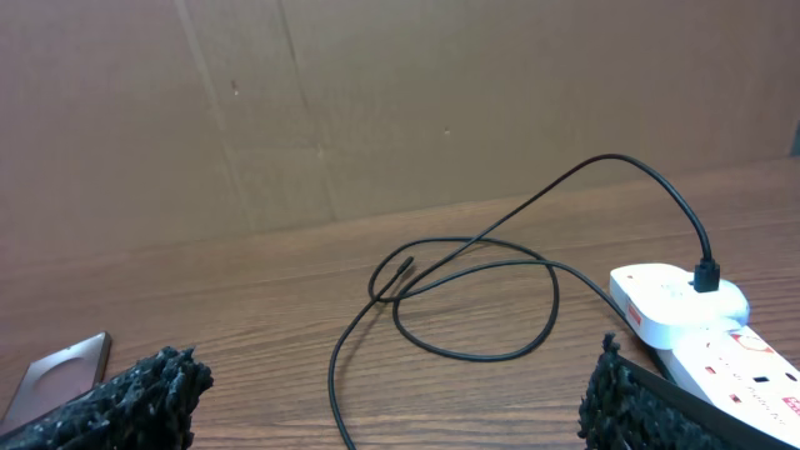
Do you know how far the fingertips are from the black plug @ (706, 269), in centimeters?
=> It's 28.4cm.
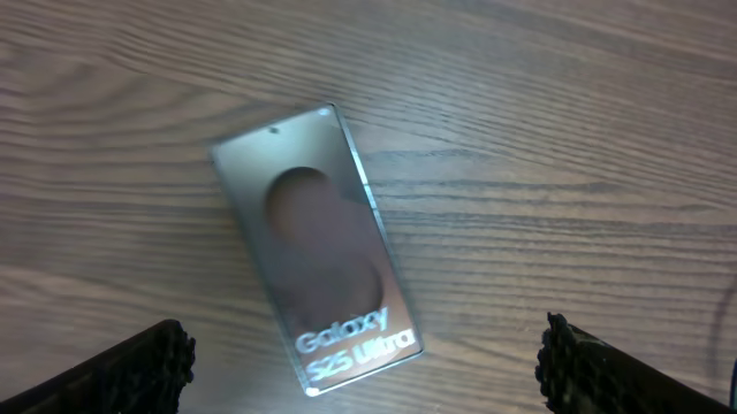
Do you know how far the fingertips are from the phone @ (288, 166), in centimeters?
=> It's 14.1cm.
